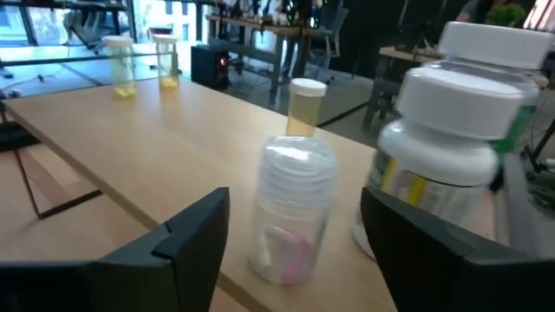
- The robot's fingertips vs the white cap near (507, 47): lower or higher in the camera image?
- Lower.
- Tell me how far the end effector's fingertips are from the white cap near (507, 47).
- About 133mm.
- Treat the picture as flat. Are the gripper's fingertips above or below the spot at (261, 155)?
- Below.
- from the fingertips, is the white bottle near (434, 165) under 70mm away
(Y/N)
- Y.
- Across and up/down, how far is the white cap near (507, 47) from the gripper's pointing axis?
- 107mm right; 56mm up.
